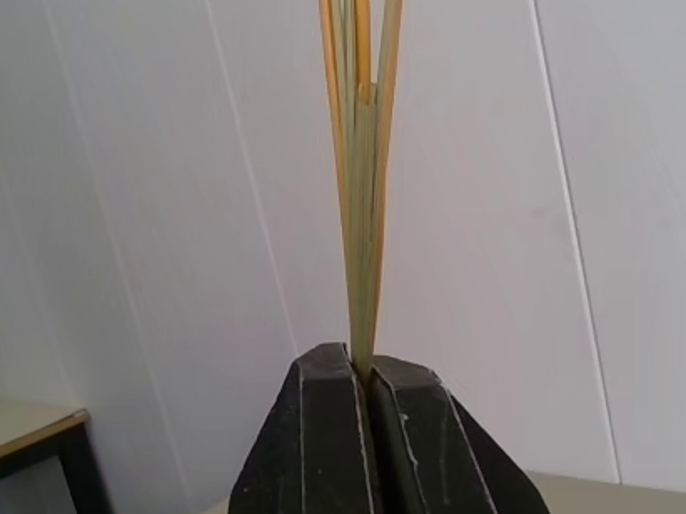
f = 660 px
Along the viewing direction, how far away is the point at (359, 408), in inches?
around 2.8 in

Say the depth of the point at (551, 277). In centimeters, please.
around 57.2 cm

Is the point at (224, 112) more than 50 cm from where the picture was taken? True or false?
true

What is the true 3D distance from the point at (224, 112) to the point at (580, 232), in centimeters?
around 43.2 cm

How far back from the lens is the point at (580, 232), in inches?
around 21.6 in

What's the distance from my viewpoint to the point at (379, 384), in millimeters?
around 78 mm

